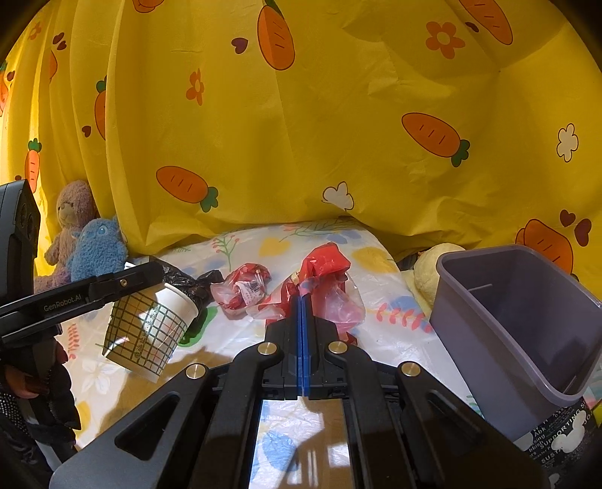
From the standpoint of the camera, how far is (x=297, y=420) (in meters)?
0.169

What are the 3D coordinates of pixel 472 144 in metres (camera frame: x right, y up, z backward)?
(0.374, 0.220, -0.361)

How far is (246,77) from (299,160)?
17.0 cm

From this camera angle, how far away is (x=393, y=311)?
0.269m

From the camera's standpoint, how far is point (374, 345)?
23.2cm

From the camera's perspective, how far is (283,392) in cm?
6.8

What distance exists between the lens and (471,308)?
6.46 inches

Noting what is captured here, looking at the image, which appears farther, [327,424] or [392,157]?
[392,157]

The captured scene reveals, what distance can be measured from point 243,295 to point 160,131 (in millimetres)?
417

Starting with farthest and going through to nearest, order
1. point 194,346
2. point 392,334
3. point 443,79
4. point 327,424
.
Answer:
point 443,79
point 194,346
point 392,334
point 327,424

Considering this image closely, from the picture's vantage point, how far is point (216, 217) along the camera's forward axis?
0.521 meters

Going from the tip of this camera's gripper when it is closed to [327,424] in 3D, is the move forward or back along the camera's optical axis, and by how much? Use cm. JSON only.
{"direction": "forward", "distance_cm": 3.3}

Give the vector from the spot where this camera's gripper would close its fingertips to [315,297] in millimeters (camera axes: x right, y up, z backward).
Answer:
(9, 7, -2)

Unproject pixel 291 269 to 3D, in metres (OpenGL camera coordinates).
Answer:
(-0.012, -0.037, -0.370)

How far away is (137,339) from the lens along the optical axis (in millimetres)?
129

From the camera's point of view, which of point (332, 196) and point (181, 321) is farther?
point (332, 196)

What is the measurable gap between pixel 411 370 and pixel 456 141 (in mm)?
497

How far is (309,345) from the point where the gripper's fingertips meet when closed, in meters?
0.046

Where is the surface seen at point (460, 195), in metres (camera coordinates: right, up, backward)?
(0.368, 0.117, -0.429)

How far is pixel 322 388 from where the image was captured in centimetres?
6.7

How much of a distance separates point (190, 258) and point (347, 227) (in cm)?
33.9

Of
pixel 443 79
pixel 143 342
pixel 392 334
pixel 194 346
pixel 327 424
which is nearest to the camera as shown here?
pixel 143 342

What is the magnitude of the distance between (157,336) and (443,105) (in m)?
0.563

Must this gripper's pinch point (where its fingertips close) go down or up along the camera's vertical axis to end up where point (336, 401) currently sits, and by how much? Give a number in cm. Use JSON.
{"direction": "down", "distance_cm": 11.0}

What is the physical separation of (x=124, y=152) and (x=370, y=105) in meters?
0.505

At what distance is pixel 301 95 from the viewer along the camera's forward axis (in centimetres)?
30.8

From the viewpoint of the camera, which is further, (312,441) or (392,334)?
(392,334)
